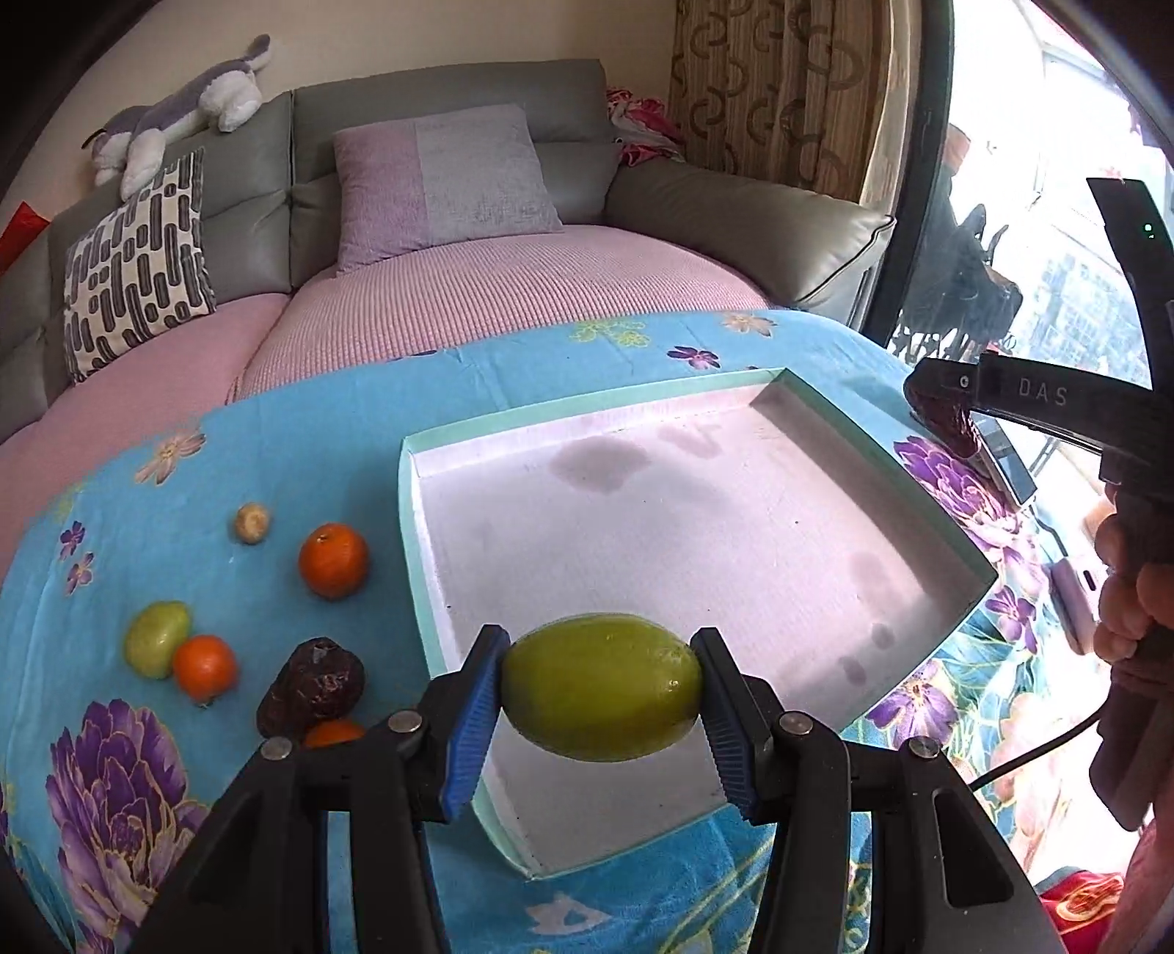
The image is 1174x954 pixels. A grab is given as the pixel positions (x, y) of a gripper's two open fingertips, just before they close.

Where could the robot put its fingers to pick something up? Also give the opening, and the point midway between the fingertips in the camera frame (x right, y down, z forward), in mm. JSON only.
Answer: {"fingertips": [[218, 537], [296, 519]], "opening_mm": 64, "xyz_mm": [-208, 7, 219]}

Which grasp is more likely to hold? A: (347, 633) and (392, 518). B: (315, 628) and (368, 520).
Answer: B

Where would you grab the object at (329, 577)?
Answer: [[293, 601], [384, 539]]

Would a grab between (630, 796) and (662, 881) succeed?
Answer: Yes

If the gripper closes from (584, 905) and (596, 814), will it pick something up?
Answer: Yes

